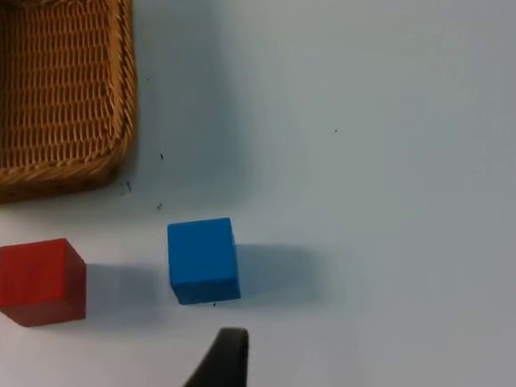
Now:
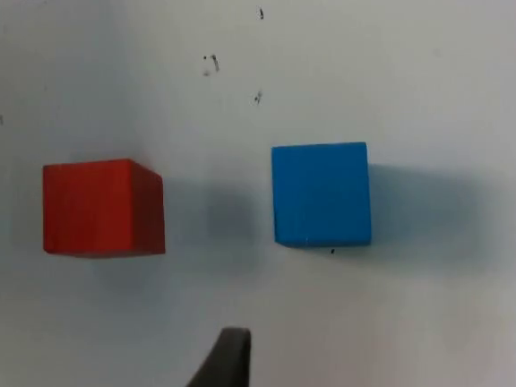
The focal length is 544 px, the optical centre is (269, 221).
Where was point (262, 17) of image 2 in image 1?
[162, 158]
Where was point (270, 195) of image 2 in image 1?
[169, 270]
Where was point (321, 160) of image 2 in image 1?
[200, 230]
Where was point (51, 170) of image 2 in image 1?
[5, 249]
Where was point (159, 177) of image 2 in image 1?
[84, 263]
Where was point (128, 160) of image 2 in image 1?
[64, 239]
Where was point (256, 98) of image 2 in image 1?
[158, 207]
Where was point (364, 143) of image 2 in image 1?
[228, 218]
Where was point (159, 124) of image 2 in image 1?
[85, 228]
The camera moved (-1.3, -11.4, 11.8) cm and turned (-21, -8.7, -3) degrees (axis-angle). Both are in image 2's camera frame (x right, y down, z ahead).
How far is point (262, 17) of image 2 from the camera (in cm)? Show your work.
In image 1: (162, 158)
Lens distortion: small
Without the rotation = (162, 158) rotated by (21, 8.7, 3) degrees = (249, -64)
Shift in y = -64 − 17 = -81 px
Pixels from centre = -64 − 221 = -285 px
Depth = (focal length × move down − pixels from centre × move ahead) ÷ shift = (544 × (-11.4) − (-285) × 11.8) ÷ (-81) = (-6201.6 − (-3363)) ÷ (-81) = -2838.6 ÷ (-81) = 35.0 cm
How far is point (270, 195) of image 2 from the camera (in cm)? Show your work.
In image 1: (169, 270)
Lens distortion: small
Without the rotation = (169, 270) rotated by (21, 8.7, 3) degrees = (254, 64)
Shift in y = 64 − 195 = -131 px
Pixels from centre = 64 − 221 = -157 px
Depth = (focal length × move down − pixels from centre × move ahead) ÷ shift = (544 × (-11.4) − (-157) × 11.8) ÷ (-131) = (-6201.6 − (-1852.6)) ÷ (-131) = -4349 ÷ (-131) = 33.2 cm
